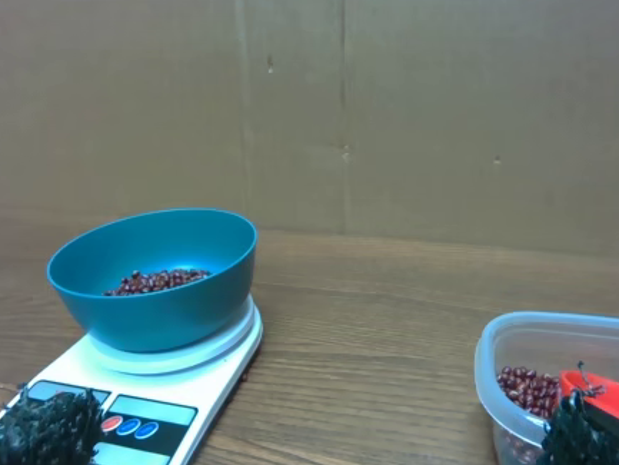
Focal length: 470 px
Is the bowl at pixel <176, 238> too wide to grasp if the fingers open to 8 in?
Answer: No.
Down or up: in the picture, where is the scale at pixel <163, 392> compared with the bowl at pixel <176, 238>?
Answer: Down.
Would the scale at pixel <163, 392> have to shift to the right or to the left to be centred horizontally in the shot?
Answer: Right.
